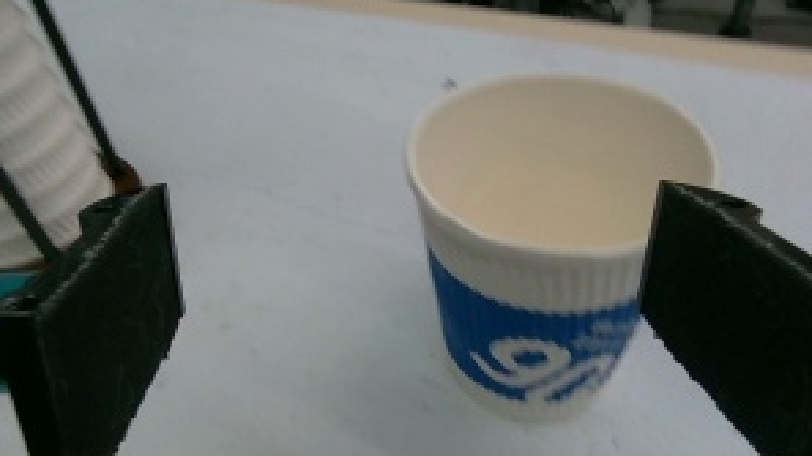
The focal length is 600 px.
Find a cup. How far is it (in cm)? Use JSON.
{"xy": [542, 157], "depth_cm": 18.7}
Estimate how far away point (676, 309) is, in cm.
9.5
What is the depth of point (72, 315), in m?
0.071
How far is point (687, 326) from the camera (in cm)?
9.2
